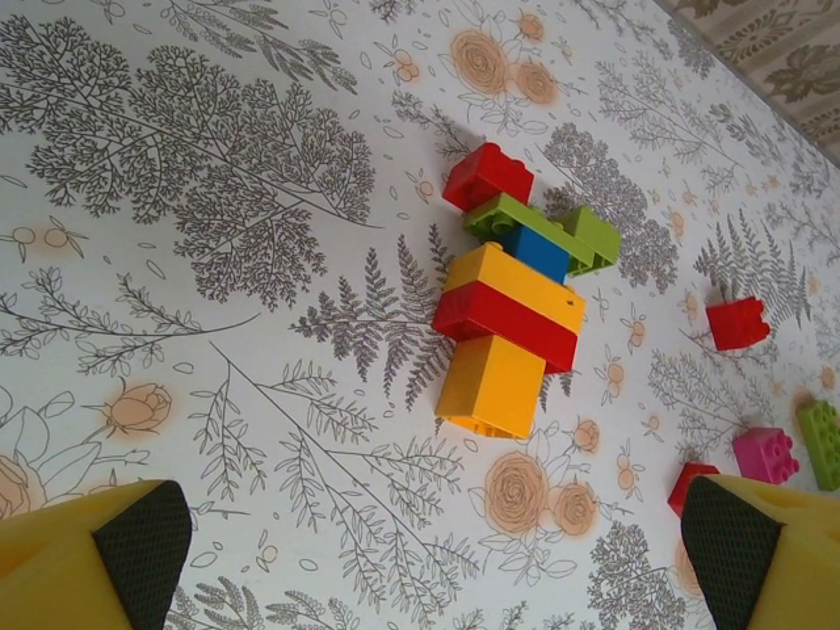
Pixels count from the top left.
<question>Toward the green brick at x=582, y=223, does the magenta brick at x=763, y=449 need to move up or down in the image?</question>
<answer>up</answer>
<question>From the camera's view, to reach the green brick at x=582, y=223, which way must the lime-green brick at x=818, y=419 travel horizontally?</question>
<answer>left</answer>
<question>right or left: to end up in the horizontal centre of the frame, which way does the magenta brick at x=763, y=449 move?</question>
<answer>left</answer>
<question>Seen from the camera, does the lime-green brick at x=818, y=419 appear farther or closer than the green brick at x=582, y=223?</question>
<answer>farther</answer>
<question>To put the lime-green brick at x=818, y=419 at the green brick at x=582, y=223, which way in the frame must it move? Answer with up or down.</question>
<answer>up</answer>
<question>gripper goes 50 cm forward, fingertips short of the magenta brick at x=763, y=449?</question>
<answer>no</answer>
